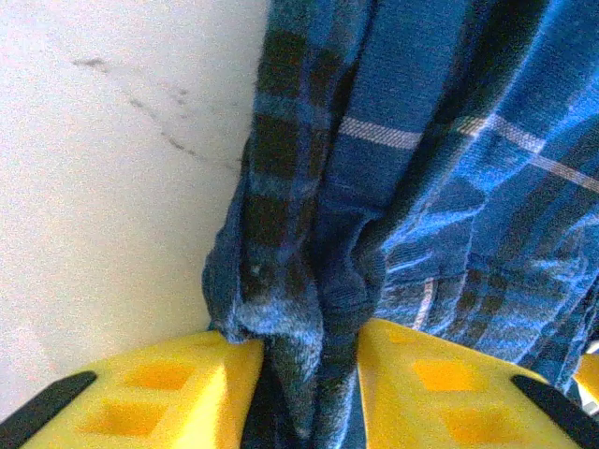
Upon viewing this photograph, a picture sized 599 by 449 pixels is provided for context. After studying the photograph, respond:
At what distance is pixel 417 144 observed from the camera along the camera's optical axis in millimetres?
83

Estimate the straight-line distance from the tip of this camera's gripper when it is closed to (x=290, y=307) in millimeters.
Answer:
26

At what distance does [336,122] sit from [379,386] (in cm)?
5.3

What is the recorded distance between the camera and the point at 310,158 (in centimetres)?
7.2

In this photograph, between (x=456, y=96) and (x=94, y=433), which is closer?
(x=94, y=433)

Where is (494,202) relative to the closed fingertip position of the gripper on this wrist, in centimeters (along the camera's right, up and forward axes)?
(6.0, 3.6, 1.8)

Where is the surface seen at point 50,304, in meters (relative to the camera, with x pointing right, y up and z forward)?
(-0.044, -0.015, 0.065)

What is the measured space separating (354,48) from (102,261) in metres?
0.061

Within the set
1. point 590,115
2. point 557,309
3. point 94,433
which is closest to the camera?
point 94,433

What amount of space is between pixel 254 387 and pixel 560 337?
143 millimetres

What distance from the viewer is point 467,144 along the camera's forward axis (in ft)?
0.275

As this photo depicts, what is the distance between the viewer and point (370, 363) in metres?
0.078

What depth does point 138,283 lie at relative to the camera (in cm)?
7.0

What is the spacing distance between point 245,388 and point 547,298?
116 mm

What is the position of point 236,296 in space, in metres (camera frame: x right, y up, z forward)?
(-0.012, -0.014, 0.069)

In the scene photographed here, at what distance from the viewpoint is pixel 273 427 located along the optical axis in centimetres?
8.9

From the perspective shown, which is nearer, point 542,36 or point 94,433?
point 94,433

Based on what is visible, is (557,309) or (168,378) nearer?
(168,378)

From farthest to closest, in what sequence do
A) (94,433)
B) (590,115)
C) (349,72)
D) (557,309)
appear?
(557,309) → (590,115) → (349,72) → (94,433)

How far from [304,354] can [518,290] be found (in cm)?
8.9

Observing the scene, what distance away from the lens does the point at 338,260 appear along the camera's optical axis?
3.31 inches

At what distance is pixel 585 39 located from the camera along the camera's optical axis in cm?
8.3

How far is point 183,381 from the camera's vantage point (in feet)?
0.235

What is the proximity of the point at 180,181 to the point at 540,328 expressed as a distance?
144mm

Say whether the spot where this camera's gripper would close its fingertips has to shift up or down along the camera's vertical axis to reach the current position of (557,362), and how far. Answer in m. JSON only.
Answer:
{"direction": "down", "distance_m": 0.030}

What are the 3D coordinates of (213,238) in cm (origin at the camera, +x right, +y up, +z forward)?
(-1.7, -0.3, 7.3)

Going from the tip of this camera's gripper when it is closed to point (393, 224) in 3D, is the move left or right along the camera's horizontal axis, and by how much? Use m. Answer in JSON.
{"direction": "right", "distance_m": 0.022}
